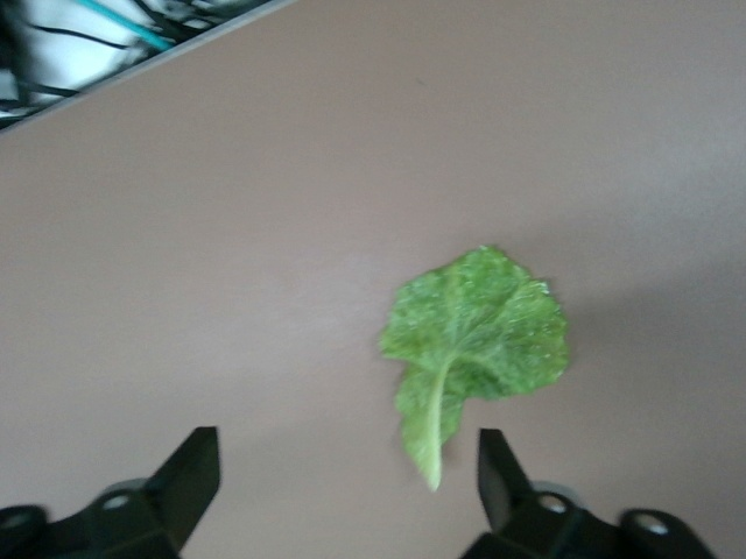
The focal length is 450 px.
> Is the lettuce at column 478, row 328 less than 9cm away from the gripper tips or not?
nope
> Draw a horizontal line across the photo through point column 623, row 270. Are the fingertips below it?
yep
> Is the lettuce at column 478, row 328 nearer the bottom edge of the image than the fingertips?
nope
